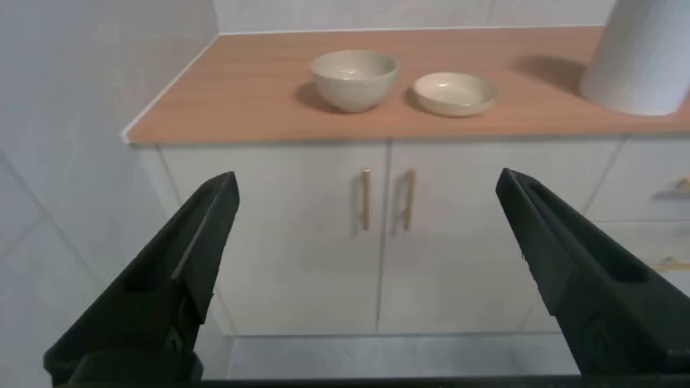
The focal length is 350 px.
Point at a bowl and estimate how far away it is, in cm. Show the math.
Position in the image: (356, 87)
Opposite edges: (315, 81), (392, 81)
Apparent size = 392 − 315 = 77 px
Actual size ≈ 11.9 cm
Distance = focal length × actual size / apparent size = 350 × 11.9 / 77 = 54.1 cm
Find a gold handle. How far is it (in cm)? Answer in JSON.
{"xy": [411, 172], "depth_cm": 59.6}
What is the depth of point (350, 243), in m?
0.718
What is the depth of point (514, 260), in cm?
75.0
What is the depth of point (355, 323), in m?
0.942
